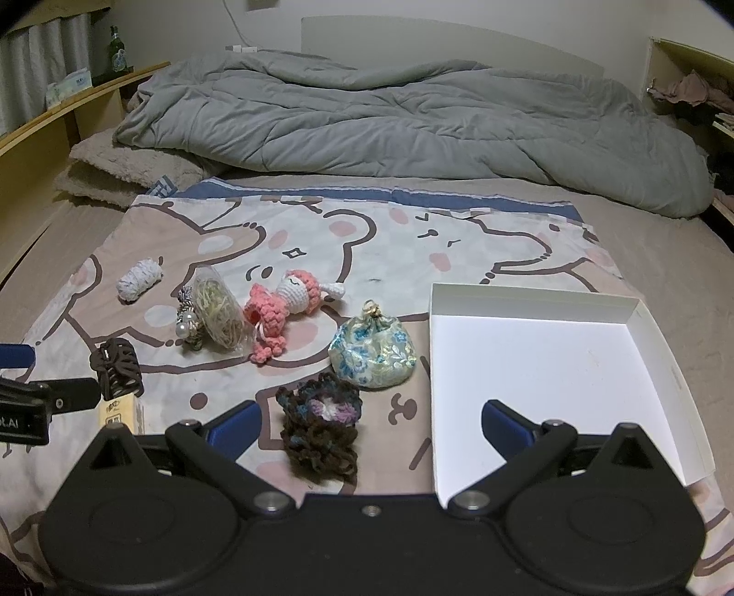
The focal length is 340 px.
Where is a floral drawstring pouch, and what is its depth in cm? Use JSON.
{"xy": [374, 355], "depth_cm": 34.4}
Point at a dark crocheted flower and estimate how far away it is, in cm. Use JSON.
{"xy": [321, 426], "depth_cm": 26.5}
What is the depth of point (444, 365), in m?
0.36
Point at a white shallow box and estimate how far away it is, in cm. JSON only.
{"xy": [643, 321], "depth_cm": 36.5}
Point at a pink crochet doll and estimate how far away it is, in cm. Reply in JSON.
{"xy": [280, 311], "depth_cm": 36.6}
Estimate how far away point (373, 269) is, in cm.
47.9
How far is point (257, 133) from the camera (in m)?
0.67
